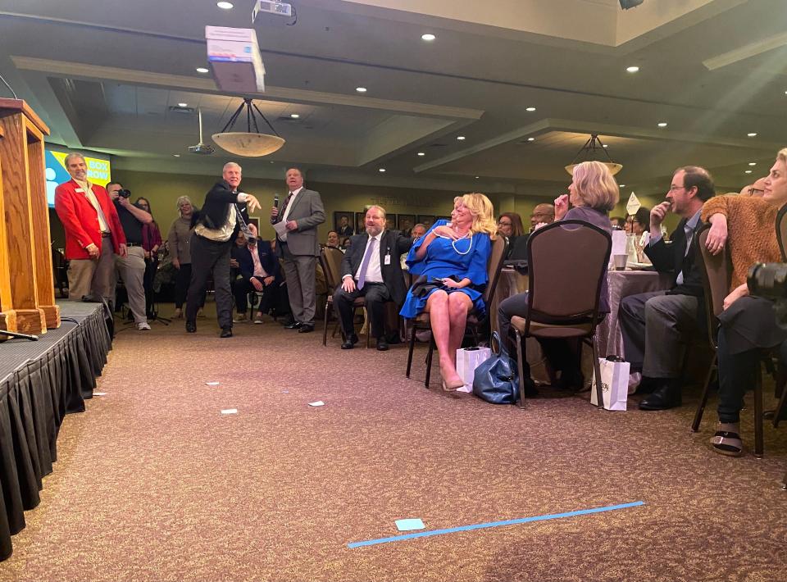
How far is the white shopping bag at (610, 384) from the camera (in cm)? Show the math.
Opposite edges: (608, 358), (608, 410)
Physical size ≈ 24.5 cm
Size in pixels = 410 - 358 = 52 px
Focal length ≈ 550 px
Depth = focal length * physical size / size in pixels = 550 * 24.5 / 52 = 259.1 cm
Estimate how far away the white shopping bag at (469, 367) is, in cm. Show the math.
Opposite edges: (469, 347), (469, 392)
Physical size ≈ 24.1 cm
Size in pixels = 392 - 347 = 45 px
Depth = focal length * physical size / size in pixels = 550 * 24.1 / 45 = 294.6 cm
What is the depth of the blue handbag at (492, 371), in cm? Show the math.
Opposite edges: (495, 336), (495, 404)
Physical size ≈ 34.3 cm
Size in pixels = 404 - 336 = 68 px
Depth = focal length * physical size / size in pixels = 550 * 34.3 / 68 = 277.4 cm
